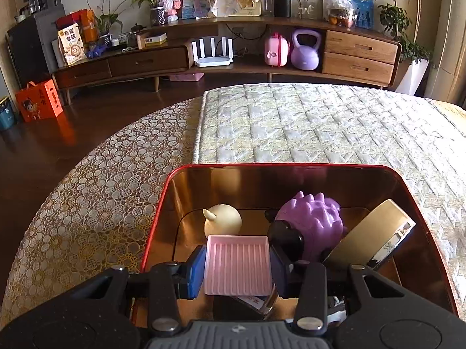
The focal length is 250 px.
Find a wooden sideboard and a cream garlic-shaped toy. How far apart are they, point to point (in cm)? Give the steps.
Wooden sideboard: at (240, 58), depth ≈ 153.2 cm
Cream garlic-shaped toy: at (222, 218), depth ≈ 18.0 cm
Difference across the image ≈ 94.5 cm
Depth difference = 153.2 - 18.0 = 135.2 cm
Straight-line distance = √(difference across the image² + depth difference²) = √(94.5² + 135.2²) = 165.0 cm
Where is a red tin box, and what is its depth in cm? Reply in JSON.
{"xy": [408, 247], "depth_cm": 15.3}
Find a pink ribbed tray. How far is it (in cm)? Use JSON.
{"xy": [238, 264], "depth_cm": 14.5}
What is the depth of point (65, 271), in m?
0.19
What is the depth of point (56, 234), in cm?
21.5
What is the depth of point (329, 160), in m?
0.28
